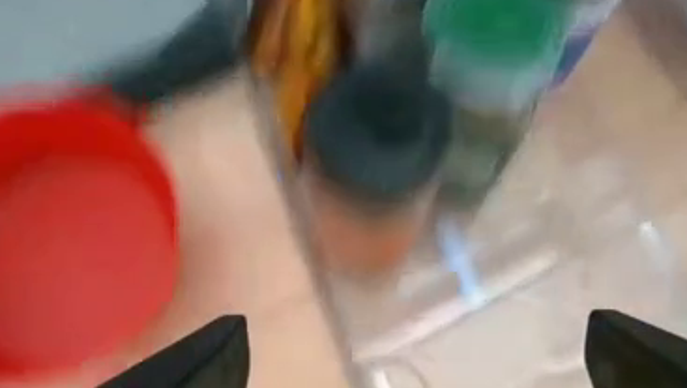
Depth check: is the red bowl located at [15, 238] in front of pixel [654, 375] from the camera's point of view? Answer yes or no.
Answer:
no
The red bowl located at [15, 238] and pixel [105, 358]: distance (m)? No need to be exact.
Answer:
0.08
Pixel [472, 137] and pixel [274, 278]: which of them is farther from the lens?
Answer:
pixel [274, 278]
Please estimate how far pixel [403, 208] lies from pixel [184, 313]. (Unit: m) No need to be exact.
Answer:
0.12
